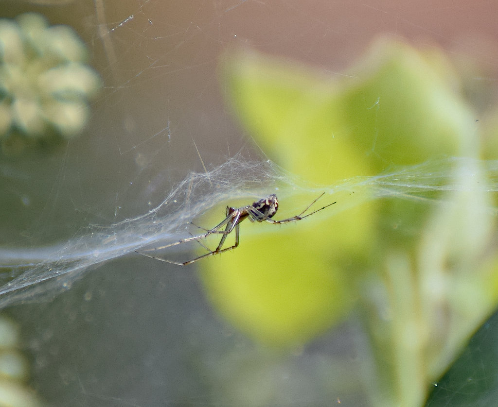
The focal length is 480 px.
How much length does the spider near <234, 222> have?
2.0 cm

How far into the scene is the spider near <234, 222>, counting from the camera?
5.1 cm

